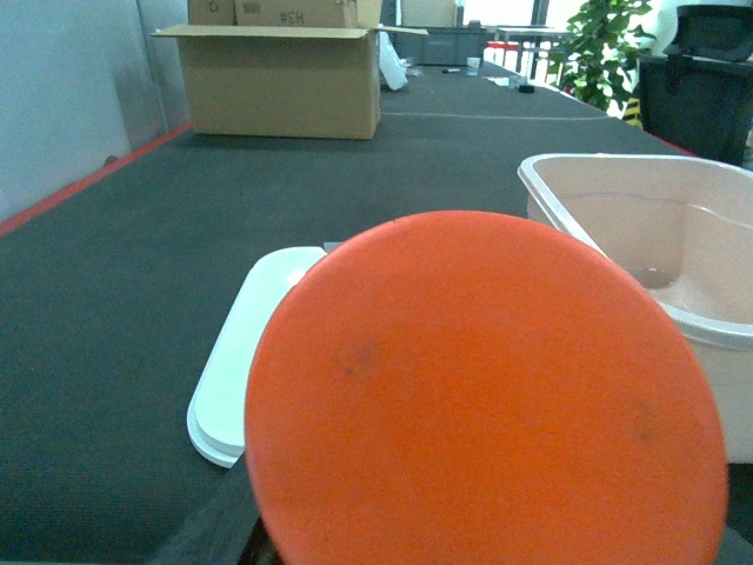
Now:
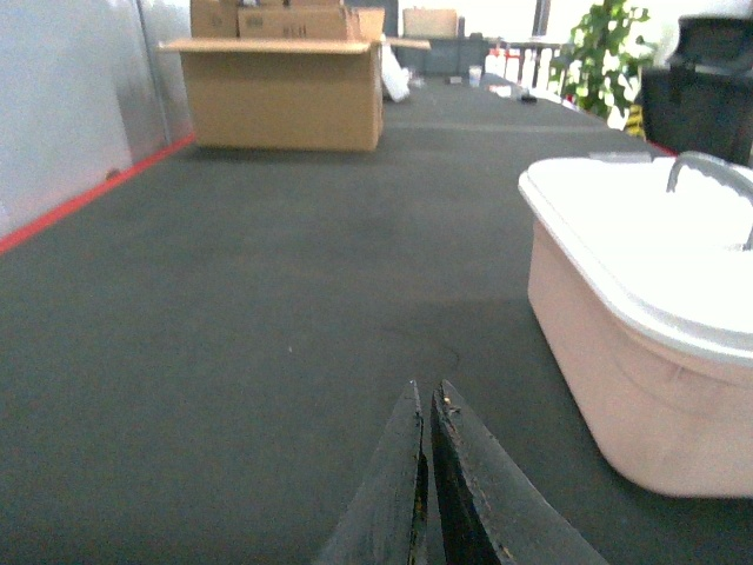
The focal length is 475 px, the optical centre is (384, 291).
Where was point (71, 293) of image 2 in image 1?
[70, 274]
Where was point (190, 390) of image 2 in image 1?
[188, 365]
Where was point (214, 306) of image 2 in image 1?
[212, 286]
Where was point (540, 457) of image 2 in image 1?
hidden
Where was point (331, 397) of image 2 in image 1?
hidden
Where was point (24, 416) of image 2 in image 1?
[25, 390]
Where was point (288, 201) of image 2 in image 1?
[286, 187]
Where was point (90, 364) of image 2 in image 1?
[89, 341]
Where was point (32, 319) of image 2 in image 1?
[32, 299]
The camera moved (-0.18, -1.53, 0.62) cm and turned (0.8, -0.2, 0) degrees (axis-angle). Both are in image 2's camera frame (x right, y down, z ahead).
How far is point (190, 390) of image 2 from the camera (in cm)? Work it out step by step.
In image 1: (188, 365)
Lens distortion: small
Without the rotation = (188, 365) rotated by (-0.8, 0.2, 0) degrees = (189, 372)
Disparity in y = 372 − 390 = -18 px
Pixels from centre = 372 − 291 = 81 px
Depth = (focal length × move down − pixels from centre × move ahead) / disparity = (475 × (-1.53) − 81 × 0.62) / (-18) = (-726.75 − 50.22) / (-18) = -776.97 / (-18) = 43.2 cm
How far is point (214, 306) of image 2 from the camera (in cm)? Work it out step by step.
In image 1: (212, 286)
Lens distortion: small
Without the rotation = (212, 286) rotated by (-0.8, 0.2, 0) degrees = (214, 293)
Disparity in y = 293 − 306 = -13 px
Pixels from centre = 293 − 291 = 2 px
Depth = (focal length × move down − pixels from centre × move ahead) / disparity = (475 × (-1.53) − 2 × 0.62) / (-13) = (-726.75 − 1.24) / (-13) = -727.99 / (-13) = 56.0 cm
